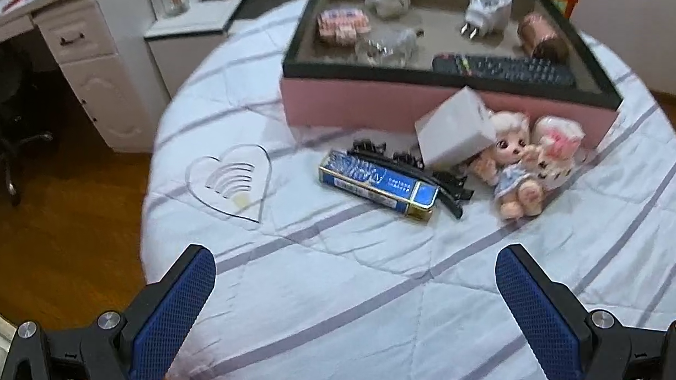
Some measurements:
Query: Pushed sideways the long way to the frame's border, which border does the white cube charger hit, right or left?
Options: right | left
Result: left
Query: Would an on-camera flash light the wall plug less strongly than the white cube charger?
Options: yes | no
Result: yes
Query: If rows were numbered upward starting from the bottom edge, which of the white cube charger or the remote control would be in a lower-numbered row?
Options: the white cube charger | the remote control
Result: the white cube charger
